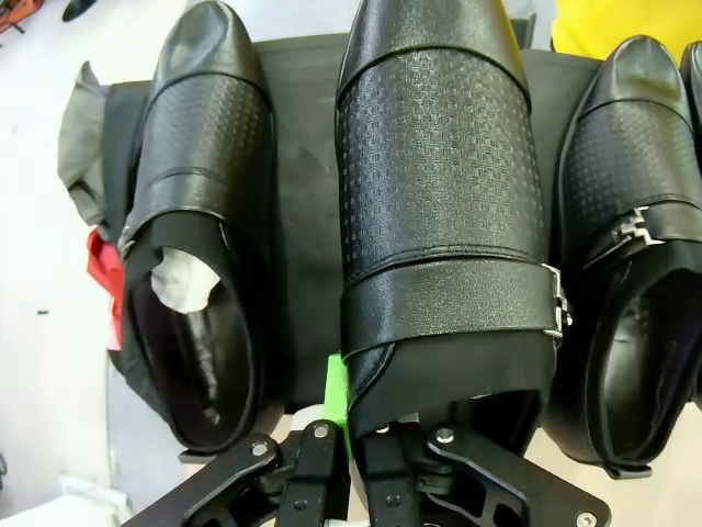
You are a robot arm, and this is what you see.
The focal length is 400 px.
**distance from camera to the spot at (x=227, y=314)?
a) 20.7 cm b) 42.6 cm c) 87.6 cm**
a) 20.7 cm

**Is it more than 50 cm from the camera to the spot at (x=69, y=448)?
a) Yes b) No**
a) Yes

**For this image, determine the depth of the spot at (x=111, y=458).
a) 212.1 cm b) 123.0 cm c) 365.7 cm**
b) 123.0 cm

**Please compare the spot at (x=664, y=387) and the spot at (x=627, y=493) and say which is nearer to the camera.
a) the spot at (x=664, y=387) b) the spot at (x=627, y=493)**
a) the spot at (x=664, y=387)

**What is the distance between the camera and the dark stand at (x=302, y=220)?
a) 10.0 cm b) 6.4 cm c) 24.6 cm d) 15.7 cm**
c) 24.6 cm

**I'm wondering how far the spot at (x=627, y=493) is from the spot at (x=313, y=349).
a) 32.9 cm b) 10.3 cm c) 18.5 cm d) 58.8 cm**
a) 32.9 cm

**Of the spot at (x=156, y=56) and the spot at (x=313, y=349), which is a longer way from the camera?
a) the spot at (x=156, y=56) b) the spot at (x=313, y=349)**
a) the spot at (x=156, y=56)

